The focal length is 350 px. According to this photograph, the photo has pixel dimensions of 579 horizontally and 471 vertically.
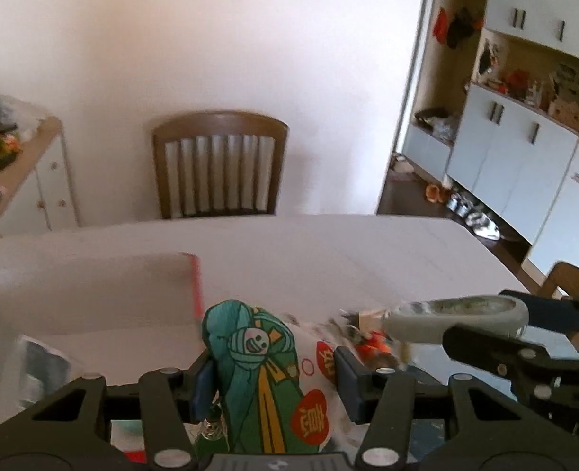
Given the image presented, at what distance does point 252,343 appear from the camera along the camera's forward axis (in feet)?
0.409

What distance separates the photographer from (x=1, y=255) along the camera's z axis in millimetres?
472

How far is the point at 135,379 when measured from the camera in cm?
34.1

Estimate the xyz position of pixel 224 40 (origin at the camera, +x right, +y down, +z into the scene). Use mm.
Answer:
(-202, -638, 1017)

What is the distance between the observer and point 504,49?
2.076 m

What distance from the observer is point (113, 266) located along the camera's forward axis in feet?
1.142

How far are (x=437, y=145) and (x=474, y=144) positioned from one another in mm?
419

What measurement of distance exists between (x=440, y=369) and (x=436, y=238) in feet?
1.092

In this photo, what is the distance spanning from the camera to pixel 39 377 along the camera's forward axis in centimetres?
27.2

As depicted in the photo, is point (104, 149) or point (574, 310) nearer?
point (574, 310)

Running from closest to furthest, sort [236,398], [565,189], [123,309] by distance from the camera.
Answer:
[236,398]
[123,309]
[565,189]

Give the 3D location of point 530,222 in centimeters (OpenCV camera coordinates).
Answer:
(156.1, -12.2, 192.4)

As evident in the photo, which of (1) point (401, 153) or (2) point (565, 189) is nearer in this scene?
(2) point (565, 189)

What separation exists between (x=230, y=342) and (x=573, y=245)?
2.254m

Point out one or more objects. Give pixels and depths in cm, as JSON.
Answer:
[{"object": "wooden chair", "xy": [219, 166], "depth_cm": 120.2}, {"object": "low cabinet", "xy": [20, 166], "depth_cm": 70.8}, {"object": "snack packet", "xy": [266, 388], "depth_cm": 11.7}, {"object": "open red-and-white cardboard box", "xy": [91, 294], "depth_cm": 35.6}, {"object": "white table", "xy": [327, 247], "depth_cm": 59.8}]

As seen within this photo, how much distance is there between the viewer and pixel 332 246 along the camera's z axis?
603 mm

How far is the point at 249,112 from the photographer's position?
119.0 cm

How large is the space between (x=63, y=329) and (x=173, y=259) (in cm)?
18.1
